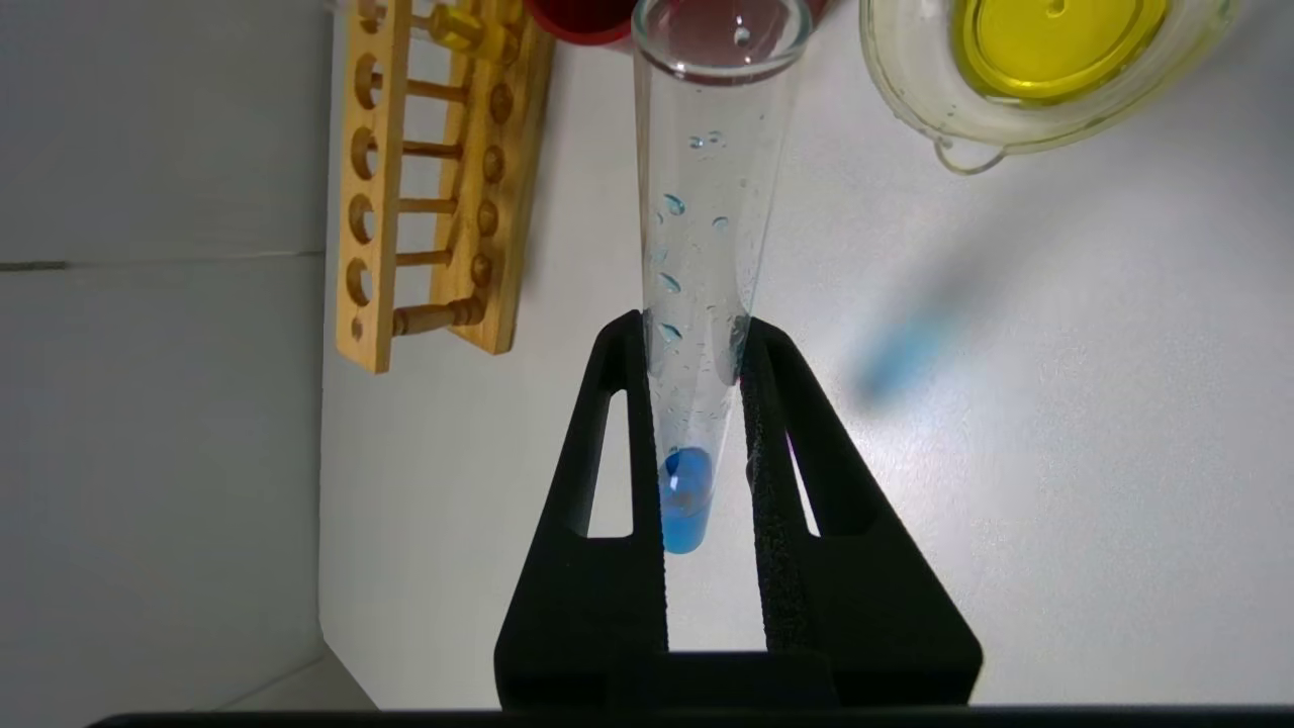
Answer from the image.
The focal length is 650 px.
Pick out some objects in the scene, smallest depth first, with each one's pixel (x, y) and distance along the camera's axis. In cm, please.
- clear plastic container: [987, 81], 20.8 cm
- wooden test tube rack: [495, 94], 33.4 cm

